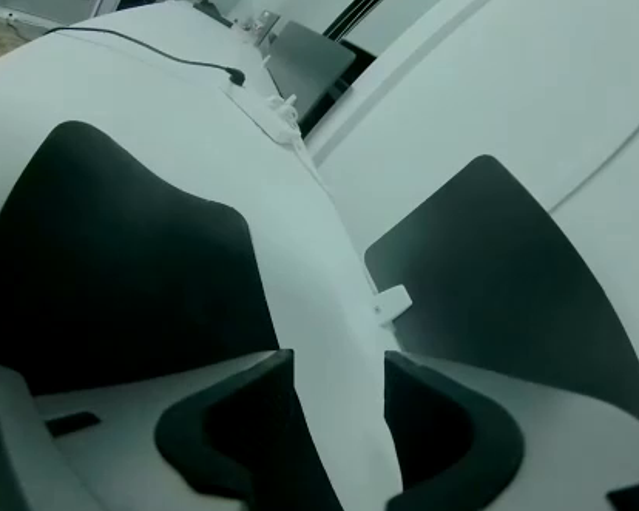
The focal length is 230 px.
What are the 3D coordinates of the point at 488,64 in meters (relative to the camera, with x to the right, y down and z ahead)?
(0.413, -0.468, 0.379)

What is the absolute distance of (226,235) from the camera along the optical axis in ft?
0.709

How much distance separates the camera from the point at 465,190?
27.1 cm

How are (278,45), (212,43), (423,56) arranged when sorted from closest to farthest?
(423,56)
(212,43)
(278,45)

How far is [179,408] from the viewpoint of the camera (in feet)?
0.170

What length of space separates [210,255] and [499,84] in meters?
0.666

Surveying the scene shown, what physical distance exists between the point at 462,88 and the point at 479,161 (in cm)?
35.1

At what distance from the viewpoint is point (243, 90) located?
1.619 ft

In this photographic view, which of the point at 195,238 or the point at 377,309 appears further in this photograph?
the point at 377,309

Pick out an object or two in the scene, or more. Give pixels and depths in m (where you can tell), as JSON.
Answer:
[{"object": "similar dark panel", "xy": [505, 289], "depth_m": 0.223}, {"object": "desk mat", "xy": [105, 258]}]

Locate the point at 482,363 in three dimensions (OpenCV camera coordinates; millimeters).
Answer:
(186, 131, 226)

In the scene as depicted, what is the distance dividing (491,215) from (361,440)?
0.935 ft

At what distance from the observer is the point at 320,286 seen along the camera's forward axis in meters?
0.277

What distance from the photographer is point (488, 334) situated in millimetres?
229

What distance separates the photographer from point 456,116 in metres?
0.440

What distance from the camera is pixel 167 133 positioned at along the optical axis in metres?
0.243

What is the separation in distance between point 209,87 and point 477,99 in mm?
604

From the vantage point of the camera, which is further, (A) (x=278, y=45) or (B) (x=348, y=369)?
(A) (x=278, y=45)
